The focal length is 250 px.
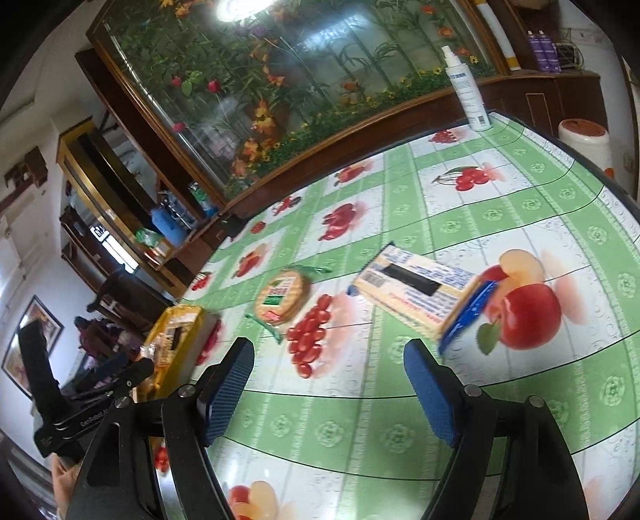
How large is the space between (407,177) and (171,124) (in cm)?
157.0

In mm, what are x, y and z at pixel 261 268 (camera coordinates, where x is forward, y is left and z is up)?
(412, 111, 12)

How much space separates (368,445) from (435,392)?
9.6cm

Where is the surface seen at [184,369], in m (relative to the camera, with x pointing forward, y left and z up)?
(0.302, 0.209, -0.138)

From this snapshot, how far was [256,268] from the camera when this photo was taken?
42.8 centimetres

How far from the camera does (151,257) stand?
1773 millimetres

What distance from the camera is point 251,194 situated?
4.479 feet

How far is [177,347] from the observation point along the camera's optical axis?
33.1 centimetres

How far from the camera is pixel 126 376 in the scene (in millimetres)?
147

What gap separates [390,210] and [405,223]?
4.7 centimetres

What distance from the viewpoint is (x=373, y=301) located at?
216mm

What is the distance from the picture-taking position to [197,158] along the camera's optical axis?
1293mm

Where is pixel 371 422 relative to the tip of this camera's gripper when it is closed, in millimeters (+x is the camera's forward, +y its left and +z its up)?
(16, -30, -64)

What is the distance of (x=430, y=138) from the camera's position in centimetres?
41.6

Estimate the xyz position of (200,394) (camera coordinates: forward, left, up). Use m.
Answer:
(0.069, 0.043, -0.040)

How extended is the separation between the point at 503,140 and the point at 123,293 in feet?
4.77

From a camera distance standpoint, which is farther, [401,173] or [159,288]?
[159,288]

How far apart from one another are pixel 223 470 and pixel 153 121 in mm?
1745

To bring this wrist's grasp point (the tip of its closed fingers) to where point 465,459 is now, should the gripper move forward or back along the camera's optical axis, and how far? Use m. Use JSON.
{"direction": "back", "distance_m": 0.088}

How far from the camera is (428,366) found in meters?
0.08

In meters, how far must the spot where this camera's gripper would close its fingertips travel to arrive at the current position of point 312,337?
0.11

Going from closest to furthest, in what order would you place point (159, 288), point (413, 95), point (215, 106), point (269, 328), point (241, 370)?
point (241, 370), point (269, 328), point (413, 95), point (215, 106), point (159, 288)

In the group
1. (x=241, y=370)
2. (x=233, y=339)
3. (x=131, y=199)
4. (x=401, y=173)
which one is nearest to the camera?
(x=241, y=370)

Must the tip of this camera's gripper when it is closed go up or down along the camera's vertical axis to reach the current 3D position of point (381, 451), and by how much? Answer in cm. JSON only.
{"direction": "down", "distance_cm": 7.6}

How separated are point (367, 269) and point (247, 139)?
129.0 cm

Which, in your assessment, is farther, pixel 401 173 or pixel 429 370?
pixel 401 173

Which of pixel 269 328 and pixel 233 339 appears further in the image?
pixel 233 339
